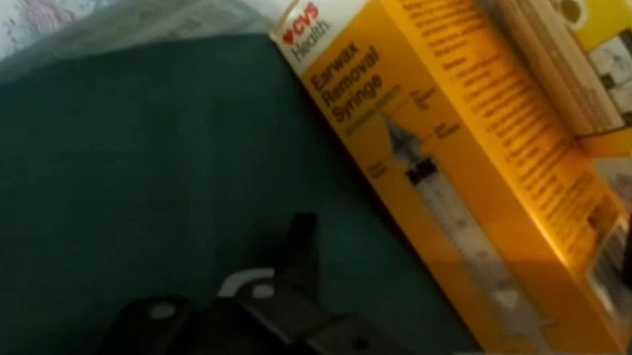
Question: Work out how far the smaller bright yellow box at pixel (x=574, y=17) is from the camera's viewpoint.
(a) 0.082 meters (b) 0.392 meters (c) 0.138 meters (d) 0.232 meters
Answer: (c)

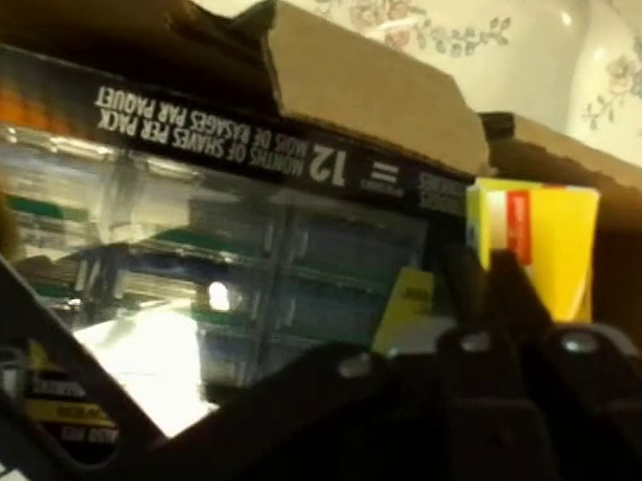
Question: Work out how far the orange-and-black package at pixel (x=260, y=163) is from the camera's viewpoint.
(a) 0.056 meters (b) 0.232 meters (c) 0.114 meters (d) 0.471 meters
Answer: (b)

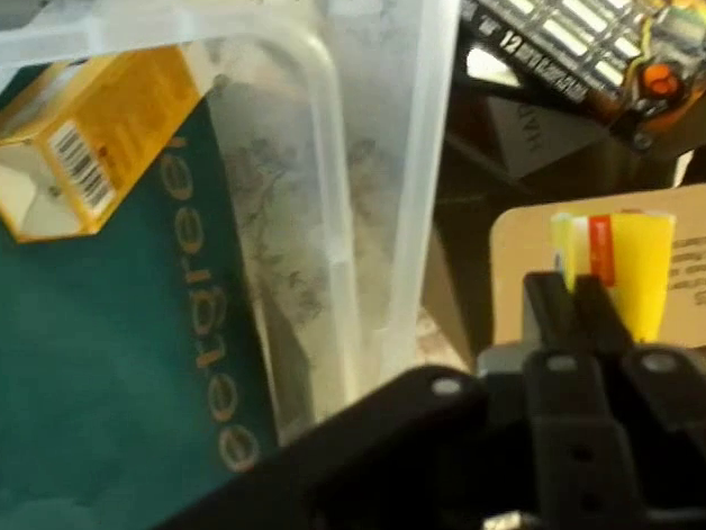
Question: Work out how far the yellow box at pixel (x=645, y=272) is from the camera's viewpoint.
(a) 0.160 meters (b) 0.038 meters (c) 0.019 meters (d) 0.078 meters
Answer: (a)

